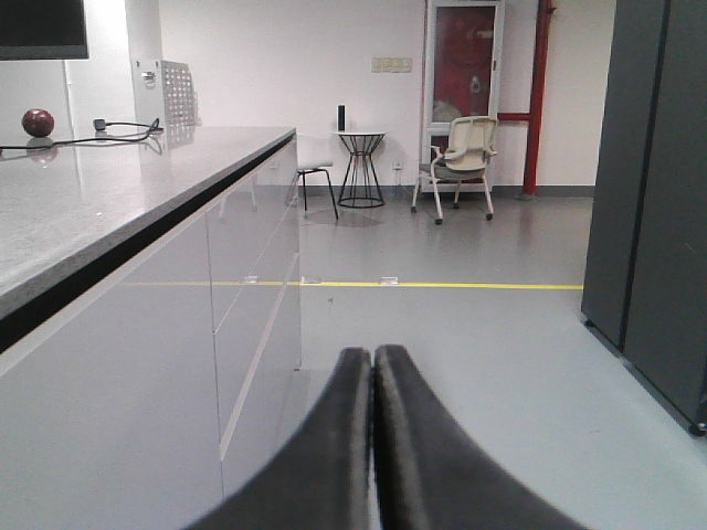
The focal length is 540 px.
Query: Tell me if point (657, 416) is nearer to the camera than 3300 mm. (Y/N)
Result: Y.
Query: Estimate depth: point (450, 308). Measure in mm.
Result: 2806
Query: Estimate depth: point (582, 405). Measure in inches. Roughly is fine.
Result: 77
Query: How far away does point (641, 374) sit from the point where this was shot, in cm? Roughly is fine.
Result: 210
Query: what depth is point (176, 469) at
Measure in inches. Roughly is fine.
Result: 27
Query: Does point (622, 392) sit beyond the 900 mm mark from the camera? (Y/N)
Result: Y.
